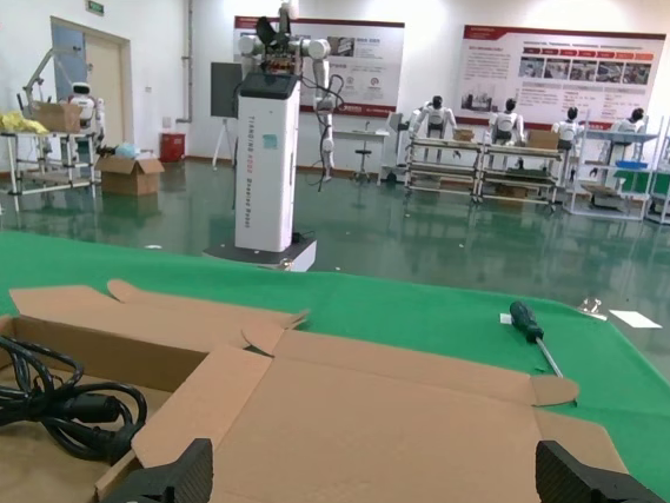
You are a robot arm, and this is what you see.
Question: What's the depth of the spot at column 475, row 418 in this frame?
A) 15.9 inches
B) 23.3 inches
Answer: A) 15.9 inches

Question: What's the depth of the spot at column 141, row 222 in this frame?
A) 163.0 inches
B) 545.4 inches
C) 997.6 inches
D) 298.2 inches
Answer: A) 163.0 inches

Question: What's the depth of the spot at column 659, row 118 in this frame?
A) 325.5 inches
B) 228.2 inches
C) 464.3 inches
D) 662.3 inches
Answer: B) 228.2 inches

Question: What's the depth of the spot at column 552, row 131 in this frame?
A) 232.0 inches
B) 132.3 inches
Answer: A) 232.0 inches

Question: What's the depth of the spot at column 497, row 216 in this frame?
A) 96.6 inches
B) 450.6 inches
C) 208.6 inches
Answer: C) 208.6 inches

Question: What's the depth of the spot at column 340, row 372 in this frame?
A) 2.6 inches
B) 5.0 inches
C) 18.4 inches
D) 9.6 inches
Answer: C) 18.4 inches

